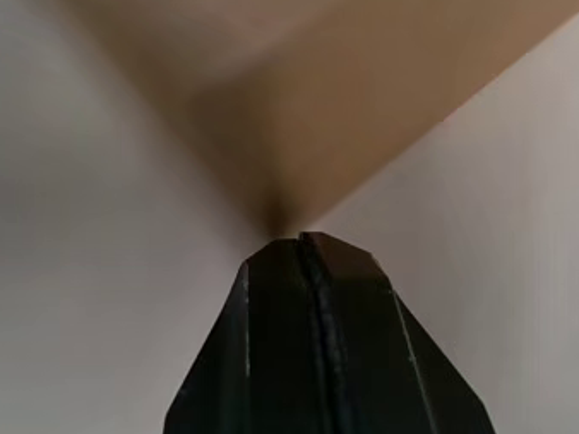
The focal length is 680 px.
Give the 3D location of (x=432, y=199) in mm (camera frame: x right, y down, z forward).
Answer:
(22, -3, 105)

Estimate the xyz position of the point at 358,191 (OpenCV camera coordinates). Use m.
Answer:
(0.010, -0.004, 0.104)

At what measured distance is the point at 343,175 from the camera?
0.342 feet

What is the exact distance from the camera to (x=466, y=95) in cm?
10.9

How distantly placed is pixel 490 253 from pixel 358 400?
0.051 m

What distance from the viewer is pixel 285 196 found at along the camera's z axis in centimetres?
10.1

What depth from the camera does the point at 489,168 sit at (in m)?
0.107

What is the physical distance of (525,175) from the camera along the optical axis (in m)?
0.107

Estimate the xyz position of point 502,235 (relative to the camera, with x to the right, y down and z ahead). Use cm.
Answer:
(3.3, 0.3, 10.5)

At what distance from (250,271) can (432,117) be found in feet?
0.152

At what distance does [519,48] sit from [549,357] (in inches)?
1.94

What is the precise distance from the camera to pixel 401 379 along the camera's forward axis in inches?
2.54

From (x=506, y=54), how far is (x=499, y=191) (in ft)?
0.076

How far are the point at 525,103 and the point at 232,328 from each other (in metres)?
0.066

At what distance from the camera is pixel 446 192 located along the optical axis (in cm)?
10.6

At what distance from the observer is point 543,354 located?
4.00 inches

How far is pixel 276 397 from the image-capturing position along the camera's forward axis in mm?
61
